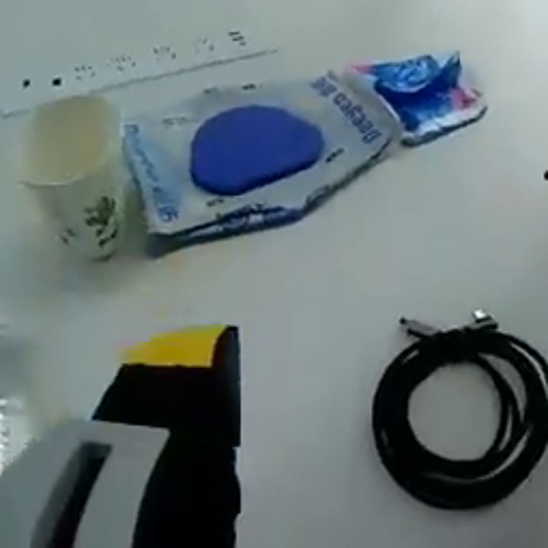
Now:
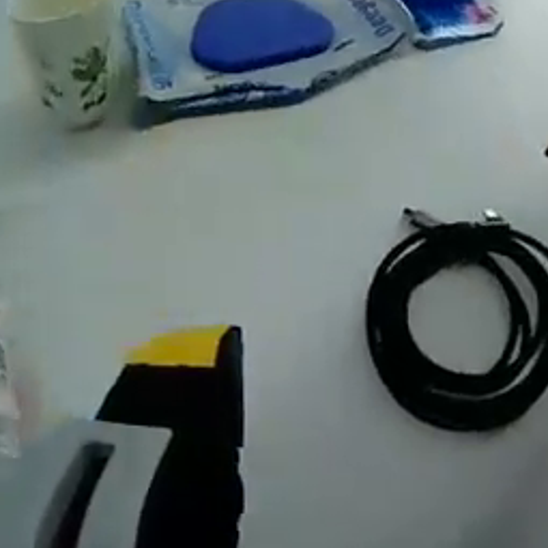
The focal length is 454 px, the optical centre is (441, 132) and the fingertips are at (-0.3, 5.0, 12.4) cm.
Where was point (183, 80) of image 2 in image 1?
[187, 209]
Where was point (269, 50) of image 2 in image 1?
[265, 169]
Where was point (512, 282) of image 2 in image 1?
[501, 375]
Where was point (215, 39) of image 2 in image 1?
[213, 162]
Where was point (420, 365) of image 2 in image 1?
[419, 454]
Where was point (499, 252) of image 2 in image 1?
[488, 352]
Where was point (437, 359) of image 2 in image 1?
[434, 449]
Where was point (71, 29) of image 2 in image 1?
[81, 186]
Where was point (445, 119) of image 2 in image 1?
[435, 219]
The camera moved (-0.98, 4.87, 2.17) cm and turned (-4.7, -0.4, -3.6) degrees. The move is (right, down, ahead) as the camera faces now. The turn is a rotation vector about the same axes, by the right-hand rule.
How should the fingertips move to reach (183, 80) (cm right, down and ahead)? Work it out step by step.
Same point in image 1: (187, 209)
Lens distortion: too large to triangulate
Depth ≈ 23.9 cm
Right of the camera ≈ -15.4 cm
Down from the camera ≈ -3.1 cm
From the fingertips = (right, down, depth) - fingertips = (-15.4, -3.1, 23.9) - (-0.3, 5.0, 12.4) = (-15.1, -8.1, 11.5) cm
Between the fingers? no
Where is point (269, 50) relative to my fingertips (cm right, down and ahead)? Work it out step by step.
Same point in image 1: (265, 169)
Lens distortion: too large to triangulate
Depth ≈ 28.8 cm
Right of the camera ≈ -11.6 cm
Down from the camera ≈ -5.5 cm
From the fingertips = (right, down, depth) - fingertips = (-11.6, -5.5, 28.8) - (-0.3, 5.0, 12.4) = (-11.3, -10.5, 16.4) cm
Between the fingers? no
